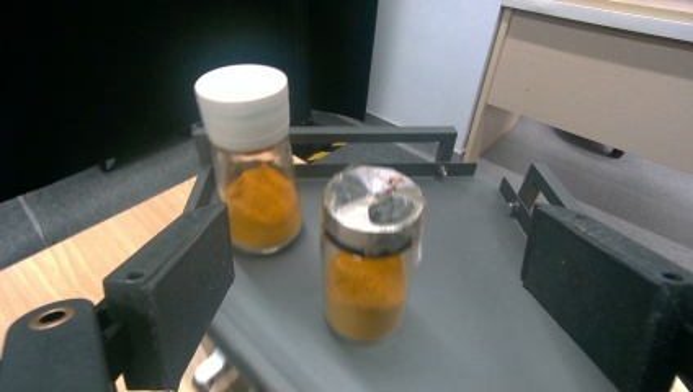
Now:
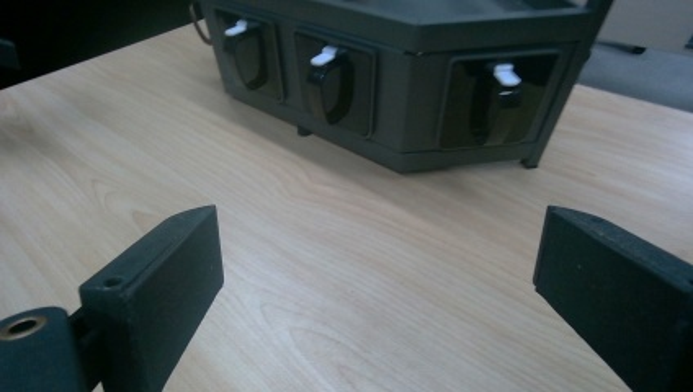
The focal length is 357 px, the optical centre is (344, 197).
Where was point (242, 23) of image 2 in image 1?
[219, 352]
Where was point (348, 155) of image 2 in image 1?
out of view
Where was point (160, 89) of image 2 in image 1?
hidden
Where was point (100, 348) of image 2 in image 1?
on the gripper
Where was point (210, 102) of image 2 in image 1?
hidden
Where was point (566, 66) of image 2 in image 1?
out of view
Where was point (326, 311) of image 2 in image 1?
out of view
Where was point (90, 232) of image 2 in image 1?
out of view
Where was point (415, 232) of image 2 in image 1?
out of view
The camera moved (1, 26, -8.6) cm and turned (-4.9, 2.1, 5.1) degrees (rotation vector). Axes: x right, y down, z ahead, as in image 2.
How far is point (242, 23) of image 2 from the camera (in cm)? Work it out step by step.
Same point in image 1: (219, 352)
Lens distortion: small
Without the rotation = (219, 352) rotated by (4.9, -2.1, -5.1) degrees = (221, 329)
Disparity in y = 329 - 23 = 306 px
Pixels from centre = 329 - 197 = 132 px
Depth = (focal length · move down - pixels from centre · move ahead) / disparity = (357 · 26 - 132 · (-8.6)) / 306 = (9282 - (-1135.2)) / 306 = 10417.2 / 306 = 34.0 cm
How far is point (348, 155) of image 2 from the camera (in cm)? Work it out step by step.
Same point in image 1: out of view, so can't triangulate
Depth by eye ≈ 36.5 cm
